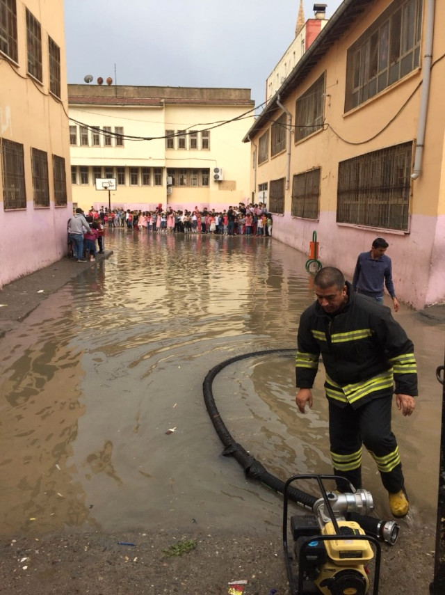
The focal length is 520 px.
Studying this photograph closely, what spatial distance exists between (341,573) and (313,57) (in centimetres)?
1694

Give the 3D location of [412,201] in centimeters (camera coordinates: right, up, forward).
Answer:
(357, 180, 968)

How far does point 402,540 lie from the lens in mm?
3158

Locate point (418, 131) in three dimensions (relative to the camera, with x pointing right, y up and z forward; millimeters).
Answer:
(3525, 2982, 9250)

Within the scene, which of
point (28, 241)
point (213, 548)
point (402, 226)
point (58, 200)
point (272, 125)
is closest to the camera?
point (213, 548)

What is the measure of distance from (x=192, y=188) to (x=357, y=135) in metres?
32.9

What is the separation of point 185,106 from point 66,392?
4096 cm

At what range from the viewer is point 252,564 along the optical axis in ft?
9.70

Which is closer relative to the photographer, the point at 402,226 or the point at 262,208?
the point at 402,226

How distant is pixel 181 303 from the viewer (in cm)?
1017

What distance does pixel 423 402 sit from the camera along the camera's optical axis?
5.29 m

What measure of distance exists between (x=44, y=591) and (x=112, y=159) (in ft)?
140

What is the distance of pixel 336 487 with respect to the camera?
3.64m

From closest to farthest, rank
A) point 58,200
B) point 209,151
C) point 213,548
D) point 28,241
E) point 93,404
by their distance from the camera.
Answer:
1. point 213,548
2. point 93,404
3. point 28,241
4. point 58,200
5. point 209,151

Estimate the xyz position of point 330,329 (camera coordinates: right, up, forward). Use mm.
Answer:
(696, -206, 3318)

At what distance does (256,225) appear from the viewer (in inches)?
1222

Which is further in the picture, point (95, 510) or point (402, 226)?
point (402, 226)

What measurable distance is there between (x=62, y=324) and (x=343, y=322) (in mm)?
6202

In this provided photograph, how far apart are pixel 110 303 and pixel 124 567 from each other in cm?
758

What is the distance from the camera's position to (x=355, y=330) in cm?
325

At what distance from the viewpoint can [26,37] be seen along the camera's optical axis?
13016 mm

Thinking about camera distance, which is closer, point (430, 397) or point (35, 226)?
point (430, 397)

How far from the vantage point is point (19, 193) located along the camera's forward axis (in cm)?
1246
